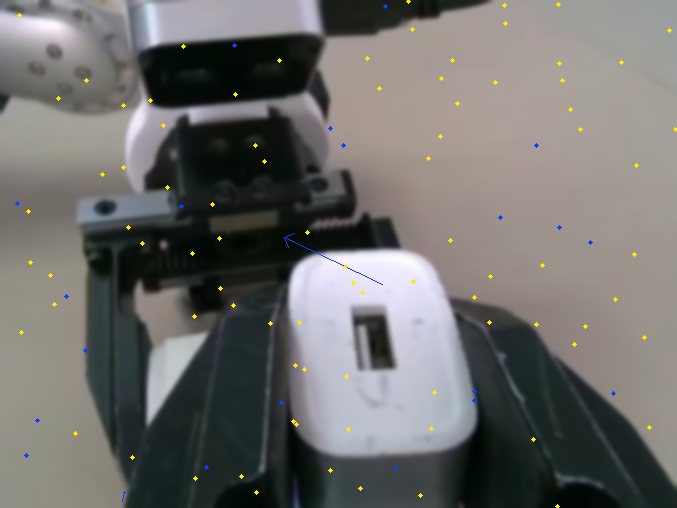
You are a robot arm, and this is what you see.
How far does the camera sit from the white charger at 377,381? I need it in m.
0.078 metres

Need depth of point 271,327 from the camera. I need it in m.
0.078 metres

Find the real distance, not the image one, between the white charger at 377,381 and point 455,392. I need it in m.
0.010 metres

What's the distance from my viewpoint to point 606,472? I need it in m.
0.062 metres

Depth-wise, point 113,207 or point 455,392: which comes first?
Point 455,392

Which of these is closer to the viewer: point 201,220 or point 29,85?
Point 201,220

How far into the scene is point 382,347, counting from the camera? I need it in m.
0.083 metres

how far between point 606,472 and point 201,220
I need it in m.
0.130 metres

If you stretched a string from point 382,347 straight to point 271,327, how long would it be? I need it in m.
0.015 metres

